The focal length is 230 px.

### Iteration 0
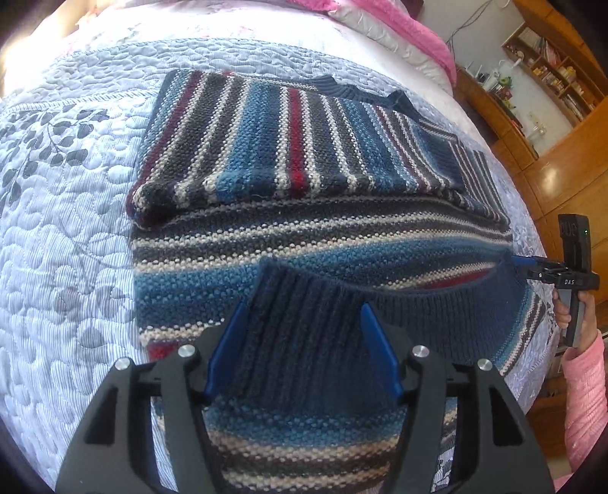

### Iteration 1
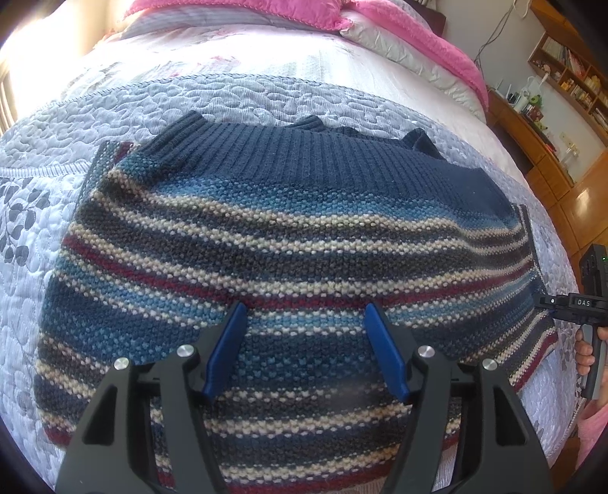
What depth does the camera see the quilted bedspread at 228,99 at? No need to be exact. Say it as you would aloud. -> two hundred fifteen millimetres
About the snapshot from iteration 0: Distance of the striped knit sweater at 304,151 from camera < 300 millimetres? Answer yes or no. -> yes
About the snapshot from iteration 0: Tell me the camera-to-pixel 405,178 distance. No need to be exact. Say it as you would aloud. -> one hundred ninety-seven millimetres
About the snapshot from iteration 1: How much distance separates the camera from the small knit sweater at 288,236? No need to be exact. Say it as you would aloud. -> one hundred thirty-four millimetres
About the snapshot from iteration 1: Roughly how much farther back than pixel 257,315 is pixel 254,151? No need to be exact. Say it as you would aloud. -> fifty-three millimetres
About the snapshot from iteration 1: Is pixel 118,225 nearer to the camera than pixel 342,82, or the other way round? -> pixel 118,225
